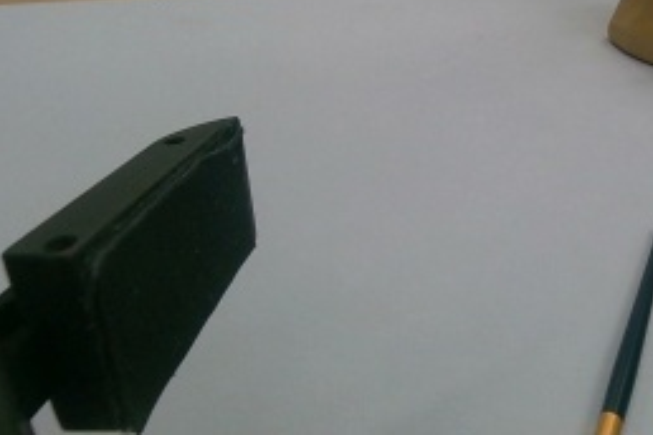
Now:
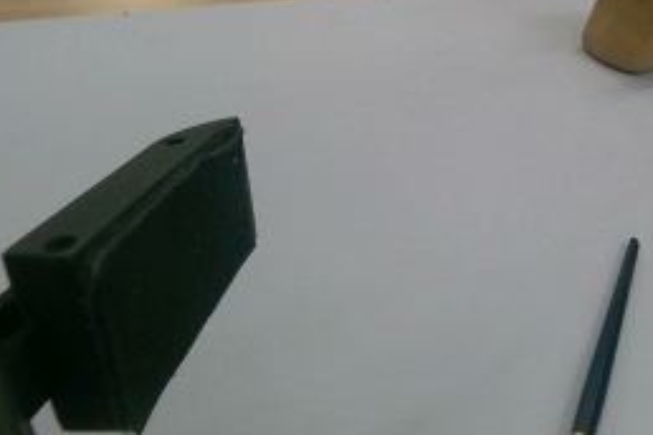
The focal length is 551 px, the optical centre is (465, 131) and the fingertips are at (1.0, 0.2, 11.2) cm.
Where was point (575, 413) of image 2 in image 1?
[603, 400]
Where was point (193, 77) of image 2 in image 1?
[219, 59]
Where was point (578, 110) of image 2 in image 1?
[604, 100]
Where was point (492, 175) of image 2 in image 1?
[517, 163]
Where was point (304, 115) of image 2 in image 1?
[326, 100]
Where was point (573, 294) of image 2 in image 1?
[600, 281]
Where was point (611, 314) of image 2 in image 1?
[639, 301]
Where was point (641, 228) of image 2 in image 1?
out of view
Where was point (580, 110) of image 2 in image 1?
[606, 100]
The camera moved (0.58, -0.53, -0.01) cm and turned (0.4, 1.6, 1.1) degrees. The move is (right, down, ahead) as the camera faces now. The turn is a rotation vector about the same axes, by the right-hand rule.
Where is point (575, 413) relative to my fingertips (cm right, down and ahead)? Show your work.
Same point in image 1: (603, 400)
Lens distortion: small
Without the rotation = (603, 400) rotated by (-0.4, -1.6, -1.1) degrees = (592, 400)
Parallax in x = 592 - 575 = 17 px
Pixels from centre = 592 - 465 = 127 px
Depth = (focal length * move right - pixels from centre * move ahead) / parallax = (551 * 0.58 - 127 * (-0.01)) / 17 = (319.58 - (-1.27)) / 17 = 320.85 / 17 = 18.9 cm
Right of the camera = (x - centre x) * depth / focal length = (575 - 465) * 18.9 / 551 = 3.8 cm
Down from the camera = (y - centre y) * depth / focal length = (413 - 131) * 18.9 / 551 = 9.7 cm
Offset = (right, down, depth) - fingertips = (3.8, 9.7, 18.9) - (1.0, 0.2, 11.2) = (2.8, 9.5, 7.7) cm
Between the fingers? no
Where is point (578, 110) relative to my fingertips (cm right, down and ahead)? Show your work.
Same point in image 1: (604, 100)
Lens distortion: small
Without the rotation = (604, 100) rotated by (-0.4, -1.6, -1.1) degrees = (587, 102)
Parallax in x = 587 - 578 = 9 px, too small to triangulate
Depth: about 37.2 cm
Right of the camera = (x - centre x) * depth / focal length = (578 - 465) * 37.2 / 551 = 7.6 cm
Down from the camera = (y - centre y) * depth / focal length = (110 - 131) * 37.2 / 551 = -1.4 cm
Offset = (right, down, depth) - fingertips = (7.6, -1.4, 37.2) - (1.0, 0.2, 11.2) = (6.6, -1.6, 26.0) cm
Between the fingers? no
